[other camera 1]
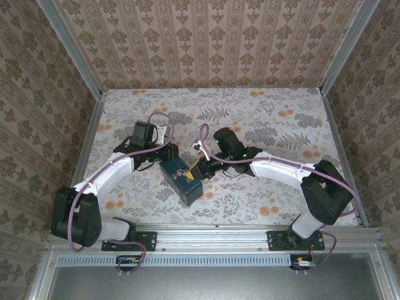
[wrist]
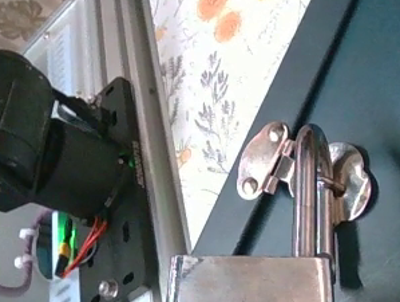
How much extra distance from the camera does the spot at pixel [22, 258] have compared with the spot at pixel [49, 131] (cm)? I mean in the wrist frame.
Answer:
10.1
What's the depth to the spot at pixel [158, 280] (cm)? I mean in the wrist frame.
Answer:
34.7
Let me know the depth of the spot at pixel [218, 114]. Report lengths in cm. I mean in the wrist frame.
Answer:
36.7
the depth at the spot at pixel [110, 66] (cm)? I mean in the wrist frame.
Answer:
50.4
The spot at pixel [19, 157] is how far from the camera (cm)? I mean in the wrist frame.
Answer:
32.2
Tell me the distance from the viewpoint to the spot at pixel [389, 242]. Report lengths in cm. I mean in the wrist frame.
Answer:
12.2
